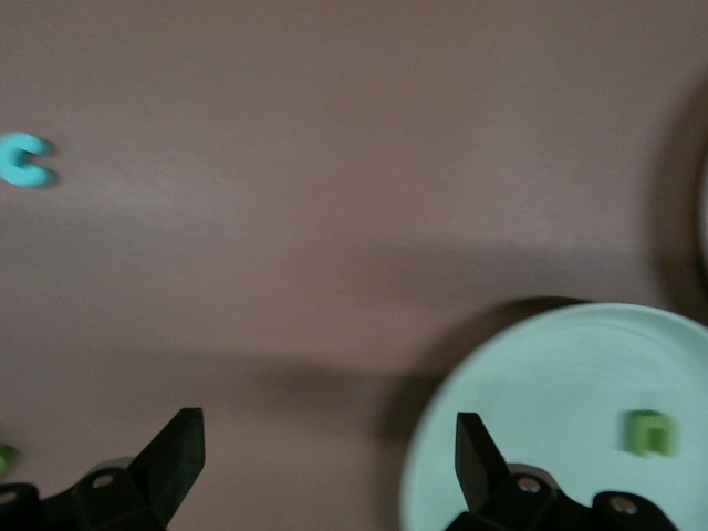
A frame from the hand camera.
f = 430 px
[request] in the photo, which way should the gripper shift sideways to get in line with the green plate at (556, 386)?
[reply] Right.
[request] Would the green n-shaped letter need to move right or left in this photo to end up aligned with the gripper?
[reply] Left.
